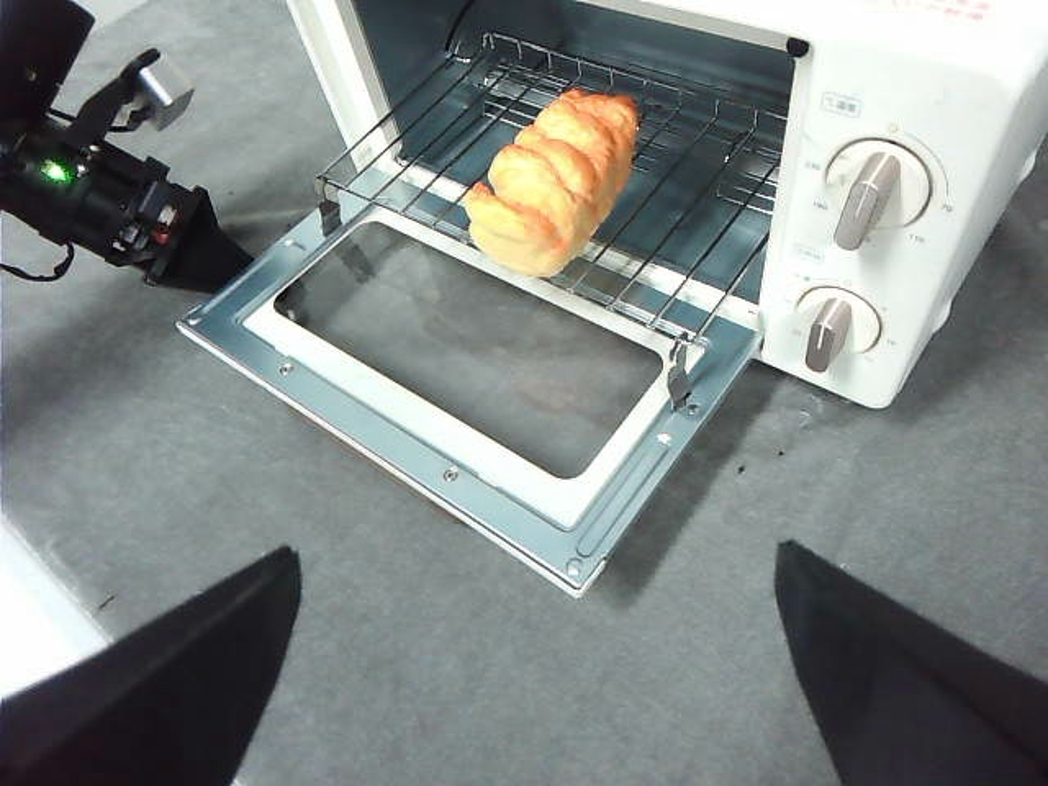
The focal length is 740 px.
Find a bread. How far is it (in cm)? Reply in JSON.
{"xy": [554, 156], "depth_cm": 34.9}
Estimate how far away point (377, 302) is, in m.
0.48
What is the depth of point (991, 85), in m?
0.22
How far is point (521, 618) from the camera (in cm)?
34.9
